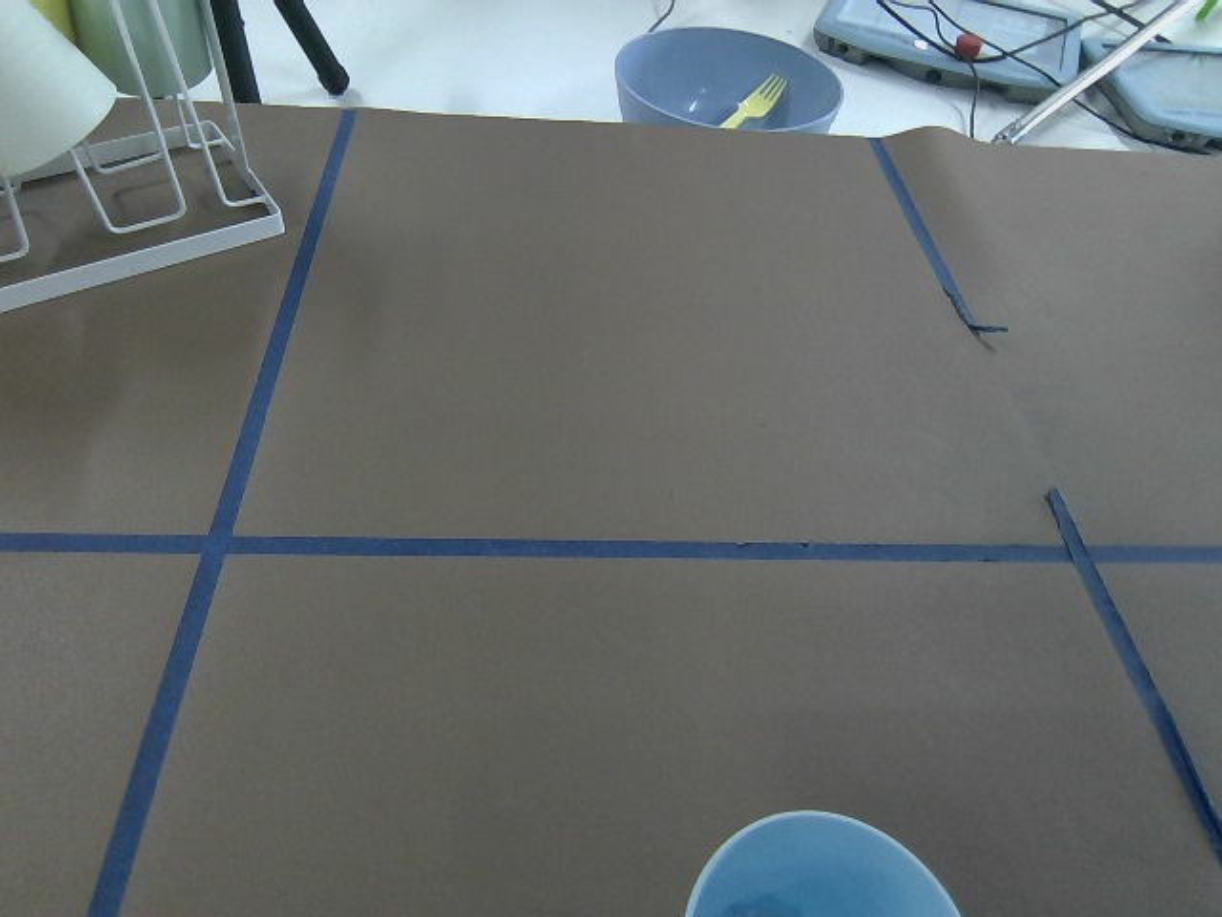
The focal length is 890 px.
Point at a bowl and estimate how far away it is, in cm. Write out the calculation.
Pixel: (690, 77)
Opposite edges: (615, 71), (841, 86)
Size in the image = √((841 − 615)² + (86 − 71)²) = 226 px
True size ≈ 19.7 cm
Depth = focal length × true size / size in the image = 890 × 19.7 / 226 = 77.6 cm
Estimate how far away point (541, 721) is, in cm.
34.9
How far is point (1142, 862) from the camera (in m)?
0.330
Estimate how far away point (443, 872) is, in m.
0.309
